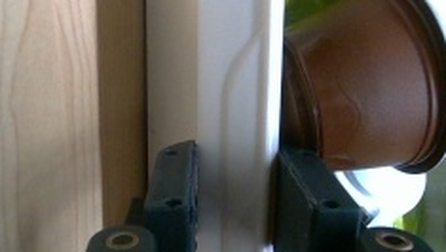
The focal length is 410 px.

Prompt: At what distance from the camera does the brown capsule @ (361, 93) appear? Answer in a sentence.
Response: The brown capsule @ (361, 93) sits about 10.9 centimeters away.

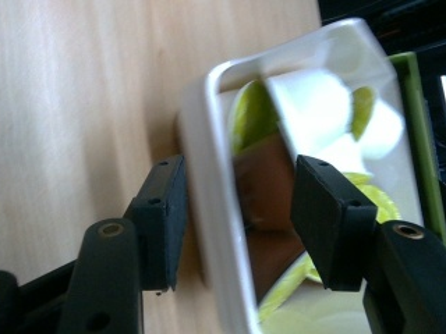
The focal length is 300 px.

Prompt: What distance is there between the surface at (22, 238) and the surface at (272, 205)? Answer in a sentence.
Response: It's about 10.6 centimeters.

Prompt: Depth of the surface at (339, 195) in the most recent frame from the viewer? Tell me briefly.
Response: Around 7.6 centimeters.

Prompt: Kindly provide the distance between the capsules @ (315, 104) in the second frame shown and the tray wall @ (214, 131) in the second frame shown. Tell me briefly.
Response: Just about 5.2 centimeters.

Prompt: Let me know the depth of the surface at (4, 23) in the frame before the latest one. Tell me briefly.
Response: Close to 8.8 centimeters.

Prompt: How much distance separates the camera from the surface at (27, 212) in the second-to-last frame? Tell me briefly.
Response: Close to 9.6 centimeters.

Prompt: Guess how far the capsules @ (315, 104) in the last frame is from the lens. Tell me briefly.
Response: 14.5 centimeters.

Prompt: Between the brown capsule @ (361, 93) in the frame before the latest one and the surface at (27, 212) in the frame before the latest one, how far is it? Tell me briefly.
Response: Looks like 8.9 centimeters.

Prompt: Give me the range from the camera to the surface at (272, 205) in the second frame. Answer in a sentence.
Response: I'd estimate 14.8 centimeters.

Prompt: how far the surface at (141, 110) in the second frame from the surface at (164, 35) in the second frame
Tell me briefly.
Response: Approximately 6.1 centimeters.

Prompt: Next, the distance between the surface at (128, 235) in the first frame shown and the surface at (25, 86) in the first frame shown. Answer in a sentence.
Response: I get 4.9 centimeters.

